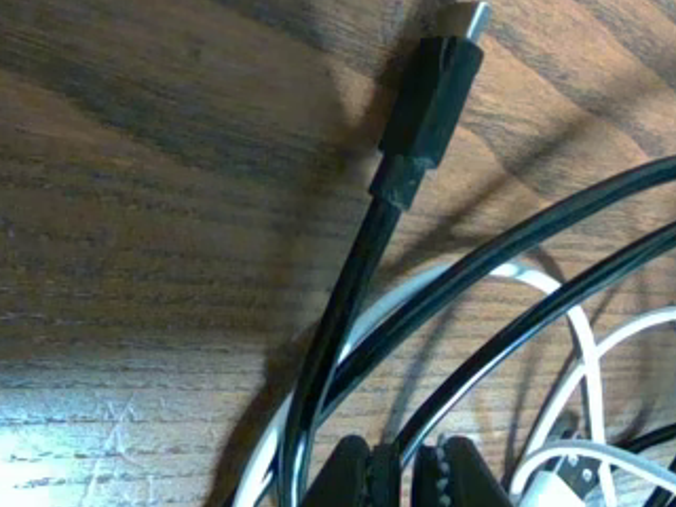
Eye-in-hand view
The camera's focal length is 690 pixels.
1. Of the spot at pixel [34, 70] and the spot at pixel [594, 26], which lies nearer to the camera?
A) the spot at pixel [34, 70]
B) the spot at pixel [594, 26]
A) the spot at pixel [34, 70]
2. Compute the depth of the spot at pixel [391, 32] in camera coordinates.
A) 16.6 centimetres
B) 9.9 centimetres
B) 9.9 centimetres
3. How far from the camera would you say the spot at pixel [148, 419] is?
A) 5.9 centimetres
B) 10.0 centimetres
B) 10.0 centimetres
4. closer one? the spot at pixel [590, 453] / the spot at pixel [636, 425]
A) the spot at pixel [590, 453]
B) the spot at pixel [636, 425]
A) the spot at pixel [590, 453]
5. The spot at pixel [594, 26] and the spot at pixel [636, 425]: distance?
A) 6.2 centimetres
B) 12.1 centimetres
B) 12.1 centimetres
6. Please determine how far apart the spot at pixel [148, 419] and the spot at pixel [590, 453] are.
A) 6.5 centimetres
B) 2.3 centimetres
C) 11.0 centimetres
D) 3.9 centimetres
C) 11.0 centimetres
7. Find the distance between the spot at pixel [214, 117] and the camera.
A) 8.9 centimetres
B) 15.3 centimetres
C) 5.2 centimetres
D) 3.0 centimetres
A) 8.9 centimetres
